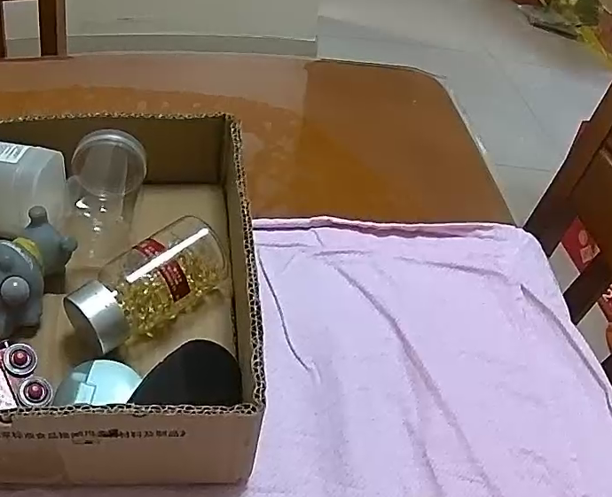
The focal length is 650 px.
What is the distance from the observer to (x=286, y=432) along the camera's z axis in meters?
0.362

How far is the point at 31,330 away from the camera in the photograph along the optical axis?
368 millimetres

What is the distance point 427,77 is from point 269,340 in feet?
1.379

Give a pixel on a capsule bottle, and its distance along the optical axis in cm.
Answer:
[161,283], 36.1 cm

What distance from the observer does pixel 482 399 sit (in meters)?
0.398

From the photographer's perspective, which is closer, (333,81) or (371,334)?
(371,334)

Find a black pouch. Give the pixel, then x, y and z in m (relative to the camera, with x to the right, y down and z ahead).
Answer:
(192,376), at (-0.061, 0.070, 0.352)

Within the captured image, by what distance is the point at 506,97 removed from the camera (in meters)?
2.335

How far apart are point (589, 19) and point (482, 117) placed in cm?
135.8

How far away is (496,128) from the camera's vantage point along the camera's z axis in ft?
7.060

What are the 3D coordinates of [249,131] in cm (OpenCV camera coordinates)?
(-4.7, -10.3, 57.2)

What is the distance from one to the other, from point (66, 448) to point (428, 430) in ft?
0.680

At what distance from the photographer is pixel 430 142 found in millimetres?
608

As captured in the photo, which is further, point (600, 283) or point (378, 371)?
point (600, 283)

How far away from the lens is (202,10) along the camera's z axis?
212.5cm

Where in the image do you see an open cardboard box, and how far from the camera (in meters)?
[33,447], 0.283 meters

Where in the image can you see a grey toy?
(15, 283)

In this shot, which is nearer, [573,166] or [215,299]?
[215,299]

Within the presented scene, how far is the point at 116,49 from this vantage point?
2160 millimetres

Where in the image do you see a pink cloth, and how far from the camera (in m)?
(388, 381), 0.397 m

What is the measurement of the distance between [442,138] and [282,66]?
0.591ft

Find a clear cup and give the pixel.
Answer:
(108, 186)

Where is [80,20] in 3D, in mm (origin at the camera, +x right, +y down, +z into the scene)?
(-727, -797, 2058)
